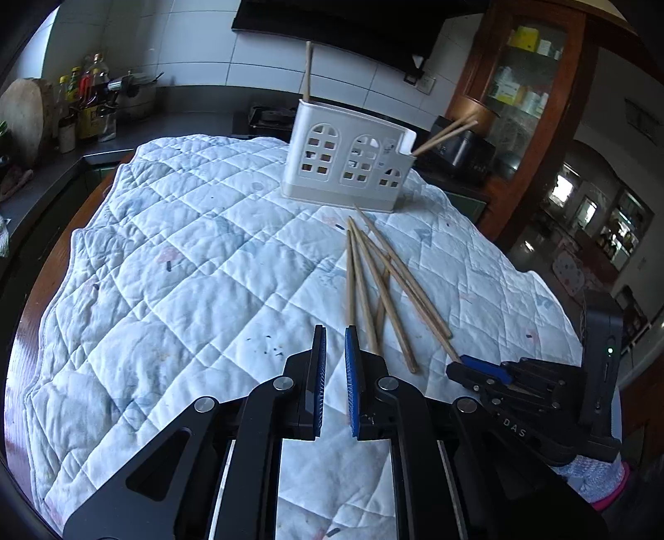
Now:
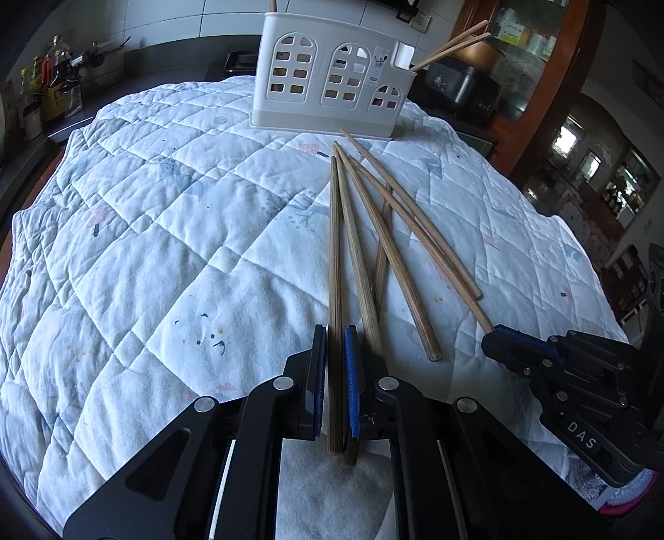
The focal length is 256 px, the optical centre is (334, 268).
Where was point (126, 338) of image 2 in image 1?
[207, 348]
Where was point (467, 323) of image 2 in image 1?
[439, 353]
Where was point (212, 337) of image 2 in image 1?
[274, 350]
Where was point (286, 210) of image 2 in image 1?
[316, 271]
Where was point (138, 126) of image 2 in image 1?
[185, 177]
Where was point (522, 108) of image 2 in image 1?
[515, 167]
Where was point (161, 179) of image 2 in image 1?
[219, 234]
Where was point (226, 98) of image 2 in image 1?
[258, 162]
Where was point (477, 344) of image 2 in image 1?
[445, 367]
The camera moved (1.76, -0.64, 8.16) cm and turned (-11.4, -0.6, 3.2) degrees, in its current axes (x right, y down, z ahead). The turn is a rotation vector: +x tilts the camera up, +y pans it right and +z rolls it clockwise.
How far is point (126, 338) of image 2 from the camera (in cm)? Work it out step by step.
In image 1: (207, 348)
Lens distortion: too large to triangulate
Depth ≈ 9.6 cm
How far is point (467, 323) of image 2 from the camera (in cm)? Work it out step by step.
In image 1: (439, 353)
Lens distortion: too large to triangulate
Depth ≈ 15.4 cm
